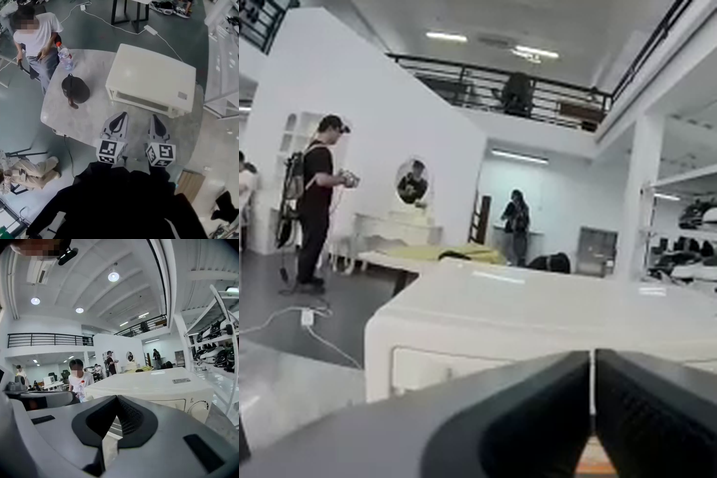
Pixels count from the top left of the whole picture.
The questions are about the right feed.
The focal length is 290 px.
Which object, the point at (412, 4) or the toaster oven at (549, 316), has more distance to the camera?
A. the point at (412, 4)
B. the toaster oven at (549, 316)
A. the point at (412, 4)
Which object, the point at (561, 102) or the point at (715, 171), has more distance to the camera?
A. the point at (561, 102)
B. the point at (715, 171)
A. the point at (561, 102)
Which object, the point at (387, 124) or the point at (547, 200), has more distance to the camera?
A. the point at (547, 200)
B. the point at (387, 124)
A. the point at (547, 200)
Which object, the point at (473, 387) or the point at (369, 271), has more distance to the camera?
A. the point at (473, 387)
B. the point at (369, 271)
B. the point at (369, 271)
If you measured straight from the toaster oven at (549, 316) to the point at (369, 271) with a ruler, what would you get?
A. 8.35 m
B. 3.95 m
B. 3.95 m
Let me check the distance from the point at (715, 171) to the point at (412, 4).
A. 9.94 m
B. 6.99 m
B. 6.99 m
